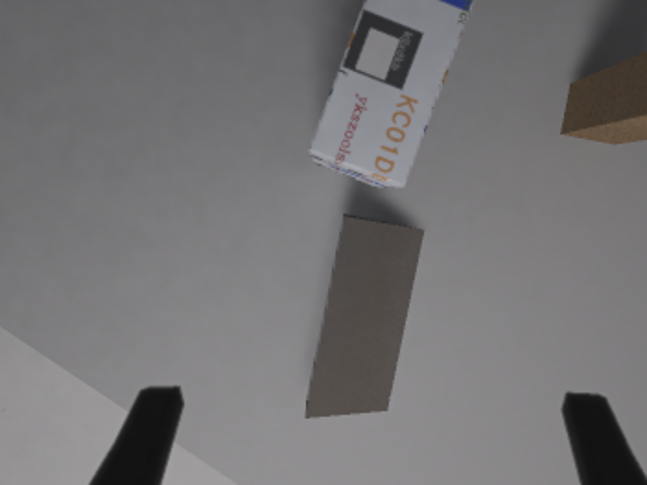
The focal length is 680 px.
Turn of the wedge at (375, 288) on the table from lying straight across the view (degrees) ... 79 deg
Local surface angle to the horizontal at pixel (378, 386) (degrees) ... 38 deg
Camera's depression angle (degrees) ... 85 deg
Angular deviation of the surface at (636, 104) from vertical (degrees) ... 0 deg
